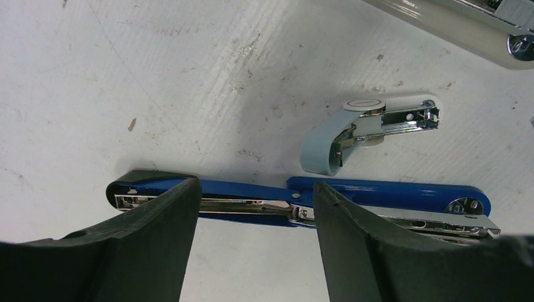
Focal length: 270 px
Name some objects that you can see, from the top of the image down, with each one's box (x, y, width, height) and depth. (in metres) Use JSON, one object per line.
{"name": "blue stapler", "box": [300, 93, 141, 83], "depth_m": 0.132}
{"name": "blue stapler", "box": [106, 170, 394, 73], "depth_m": 0.198}

